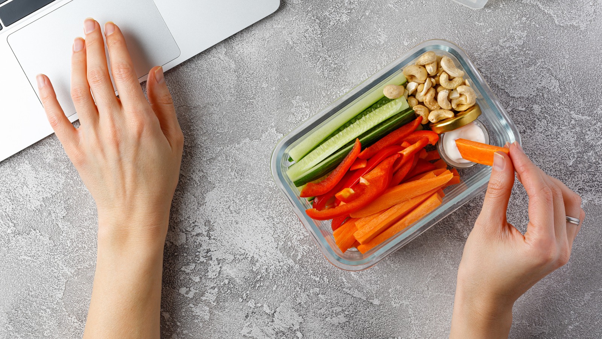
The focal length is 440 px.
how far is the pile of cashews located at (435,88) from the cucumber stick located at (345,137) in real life about 9.0 cm
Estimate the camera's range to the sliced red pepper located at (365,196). about 37.9 cm
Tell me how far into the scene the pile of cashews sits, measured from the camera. about 39.1 cm
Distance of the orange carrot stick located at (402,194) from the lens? about 38.8 cm
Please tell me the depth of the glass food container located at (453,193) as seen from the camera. about 41.3 cm
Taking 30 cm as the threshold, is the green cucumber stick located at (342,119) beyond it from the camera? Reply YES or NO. YES
